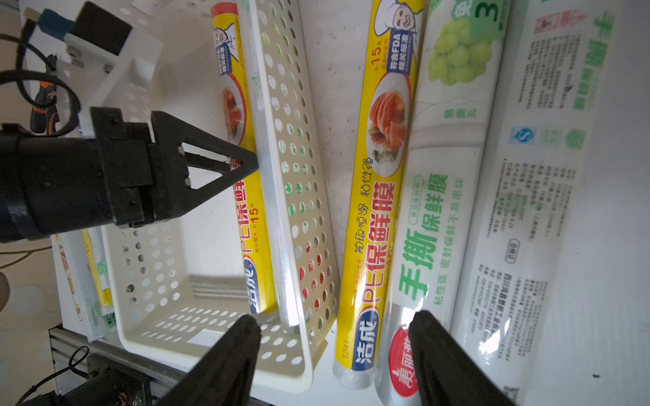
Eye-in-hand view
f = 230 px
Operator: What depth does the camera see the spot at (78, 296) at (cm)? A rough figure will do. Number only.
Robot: 38
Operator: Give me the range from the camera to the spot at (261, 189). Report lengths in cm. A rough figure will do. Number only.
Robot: 22
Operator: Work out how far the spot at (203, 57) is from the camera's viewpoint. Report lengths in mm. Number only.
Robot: 274
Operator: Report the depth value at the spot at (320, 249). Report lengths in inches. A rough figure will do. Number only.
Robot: 8
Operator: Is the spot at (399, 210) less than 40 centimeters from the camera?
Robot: yes
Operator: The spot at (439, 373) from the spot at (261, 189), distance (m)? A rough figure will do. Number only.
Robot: 0.19
